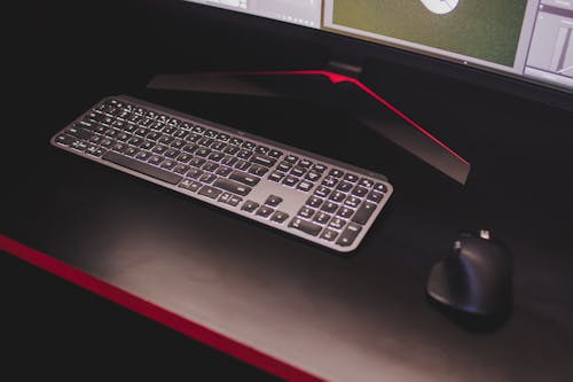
The breadth of the ergonomic mouse located at (475, 277) is about 0.09 m.
The real-world length of the monitor stand comes to approximately 0.43 m.
Judging by eye, the computer keyboard is 1.28 m from the camera.
Going by longest dimension, the larger of the keyboard key located at (142, 168) and the computer keyboard is the computer keyboard.
Given the monitor stand and the ergonomic mouse located at (475, 277), the farther one from the lens is the monitor stand.
